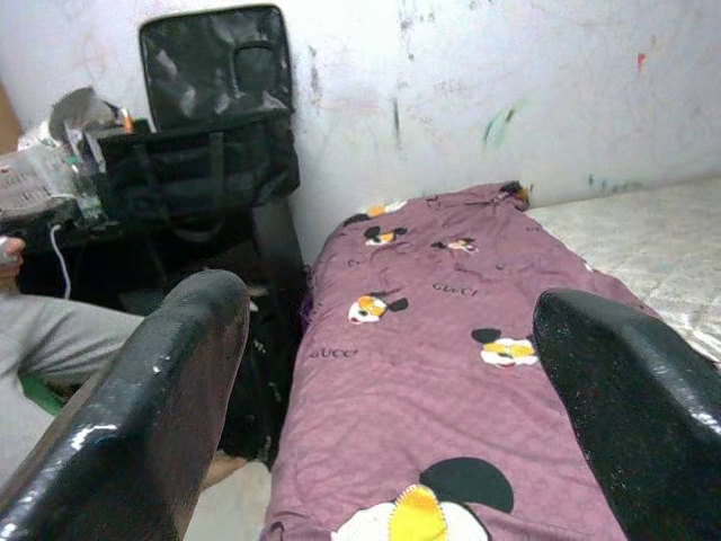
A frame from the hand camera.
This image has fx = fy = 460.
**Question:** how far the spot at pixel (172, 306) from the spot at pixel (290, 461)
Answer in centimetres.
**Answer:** 58.6

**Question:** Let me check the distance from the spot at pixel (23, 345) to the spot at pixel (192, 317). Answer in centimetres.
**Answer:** 90.9

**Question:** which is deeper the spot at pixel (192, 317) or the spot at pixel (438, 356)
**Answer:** spot at pixel (438, 356)

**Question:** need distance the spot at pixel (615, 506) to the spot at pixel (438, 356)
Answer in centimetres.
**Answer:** 68.6

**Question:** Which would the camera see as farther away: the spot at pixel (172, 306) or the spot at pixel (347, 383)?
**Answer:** spot at pixel (347, 383)

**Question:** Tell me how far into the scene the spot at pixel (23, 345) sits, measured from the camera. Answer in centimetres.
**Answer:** 78.4

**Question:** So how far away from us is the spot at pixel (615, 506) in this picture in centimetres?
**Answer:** 7.5

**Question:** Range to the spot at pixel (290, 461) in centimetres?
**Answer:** 60.6

